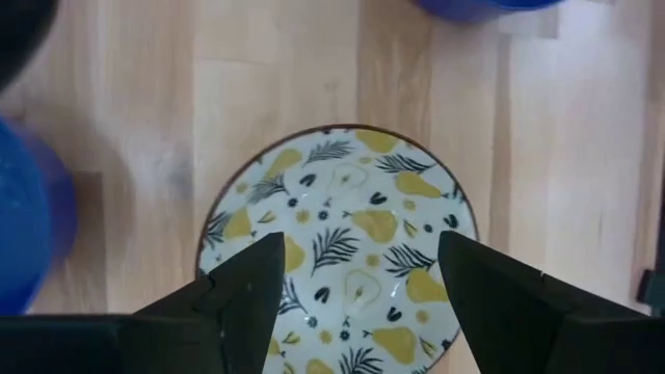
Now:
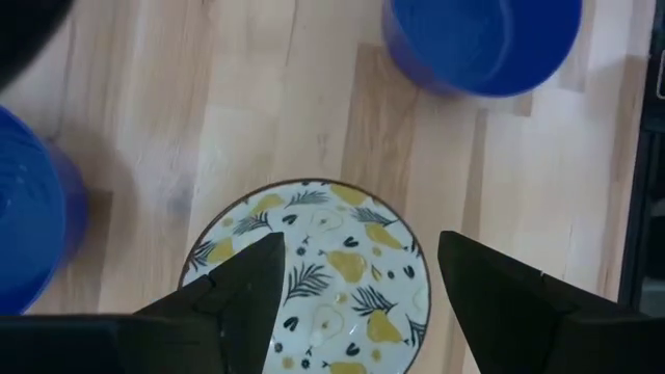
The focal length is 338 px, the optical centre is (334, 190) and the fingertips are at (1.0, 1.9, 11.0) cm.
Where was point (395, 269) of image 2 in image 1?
[433, 220]
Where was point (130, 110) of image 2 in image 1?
[104, 76]
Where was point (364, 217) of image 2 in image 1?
[393, 166]
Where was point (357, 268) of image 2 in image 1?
[388, 226]
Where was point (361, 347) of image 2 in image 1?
[402, 310]
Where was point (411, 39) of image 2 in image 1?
out of view
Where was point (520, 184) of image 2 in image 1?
[551, 119]
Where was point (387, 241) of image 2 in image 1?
[422, 191]
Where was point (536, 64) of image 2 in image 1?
out of view
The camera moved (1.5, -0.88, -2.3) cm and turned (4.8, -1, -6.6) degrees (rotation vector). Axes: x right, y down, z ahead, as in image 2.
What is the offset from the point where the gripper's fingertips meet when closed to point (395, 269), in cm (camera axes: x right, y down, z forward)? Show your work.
Same point in image 1: (433, 220)
Lens distortion: small
Corrected for the turn = (433, 220) rotated by (-4.8, 1, 6.6) degrees = (435, 261)
Shift in x = 435 − 395 = 40 px
Pixels from centre = 435 − 334 = 101 px
Depth = (focal length × move right − pixels from centre × move ahead) / shift = (338 × 1.5 − 101 × (-2.3)) / 40 = (507 − (-232.3)) / 40 = 739.3 / 40 = 18.5 cm
Right of the camera = (x − centre x) × depth / focal length = (395 − 334) × 18.5 / 338 = 3.3 cm
Down from the camera = (y − centre y) × depth / focal length = (269 − 190) × 18.5 / 338 = 4.3 cm
Offset = (right, down, depth) − fingertips = (3.3, 4.3, 18.5) − (1.0, 1.9, 11.0) = (2.3, 2.4, 7.5) cm
Between the fingers? no
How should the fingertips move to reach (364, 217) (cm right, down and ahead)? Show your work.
Same point in image 1: (393, 166)
Lens distortion: small
Corrected for the turn = (393, 166) rotated by (-4.8, 1, 6.6) degrees = (400, 202)
Shift in x = 400 − 364 = 36 px
Pixels from centre = 400 − 334 = 66 px
Depth = (focal length × move right − pixels from centre × move ahead) / shift = (338 × 1.5 − 66 × (-2.3)) / 36 = (507 − (-151.8)) / 36 = 658.8 / 36 = 18.3 cm
Right of the camera = (x − centre x) × depth / focal length = (364 − 334) × 18.3 / 338 = 1.6 cm
Down from the camera = (y − centre y) × depth / focal length = (217 − 190) × 18.3 / 338 = 1.5 cm
Offset = (right, down, depth) − fingertips = (1.6, 1.5, 18.3) − (1.0, 1.9, 11.0) = (0.6, -0.4, 7.3) cm
Between the fingers? no
